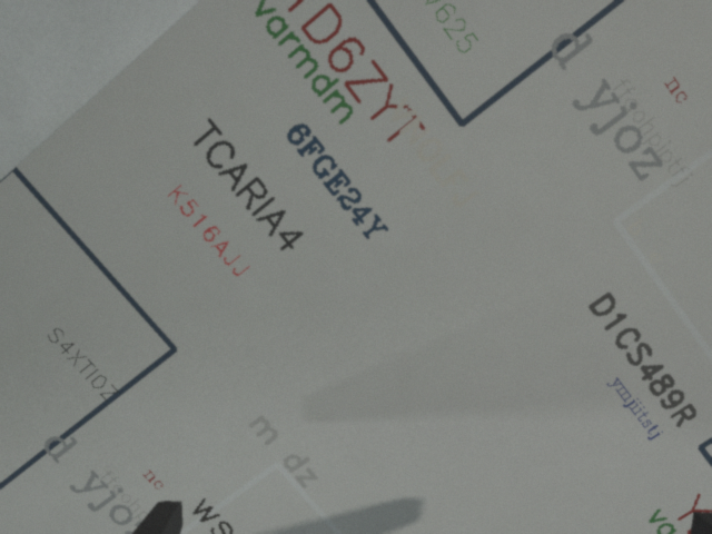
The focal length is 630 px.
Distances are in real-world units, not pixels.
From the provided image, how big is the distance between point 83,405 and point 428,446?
0.081 metres

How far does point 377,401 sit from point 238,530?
0.157ft

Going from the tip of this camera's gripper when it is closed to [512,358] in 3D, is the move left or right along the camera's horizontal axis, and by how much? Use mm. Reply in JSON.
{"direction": "right", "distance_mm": 20}

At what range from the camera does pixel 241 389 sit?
14.3 centimetres

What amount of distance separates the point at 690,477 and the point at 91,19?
0.542 ft

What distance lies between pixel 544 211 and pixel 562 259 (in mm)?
11

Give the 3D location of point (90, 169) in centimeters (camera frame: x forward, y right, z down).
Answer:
(13.3, -5.6, -2.1)

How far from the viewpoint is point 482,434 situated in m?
0.144

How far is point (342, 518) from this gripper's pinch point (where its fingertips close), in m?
0.043

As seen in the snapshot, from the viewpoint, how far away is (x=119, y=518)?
0.152m

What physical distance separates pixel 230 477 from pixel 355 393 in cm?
3.7

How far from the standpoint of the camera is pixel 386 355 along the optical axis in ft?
0.461

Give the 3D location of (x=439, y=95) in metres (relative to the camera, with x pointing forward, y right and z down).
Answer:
(0.128, 0.017, -0.035)

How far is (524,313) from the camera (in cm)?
13.7

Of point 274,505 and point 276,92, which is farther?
point 274,505

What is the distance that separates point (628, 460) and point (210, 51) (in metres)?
0.129

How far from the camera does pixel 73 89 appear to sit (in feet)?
0.426

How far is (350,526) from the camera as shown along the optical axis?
0.151 meters

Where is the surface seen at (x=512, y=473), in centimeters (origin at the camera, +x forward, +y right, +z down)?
(14.6, 3.6, 4.8)

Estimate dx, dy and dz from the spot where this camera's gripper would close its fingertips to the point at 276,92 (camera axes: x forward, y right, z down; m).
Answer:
(0.015, -0.031, -0.081)

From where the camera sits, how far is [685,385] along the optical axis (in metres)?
0.140

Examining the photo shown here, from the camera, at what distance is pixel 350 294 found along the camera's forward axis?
0.451 ft
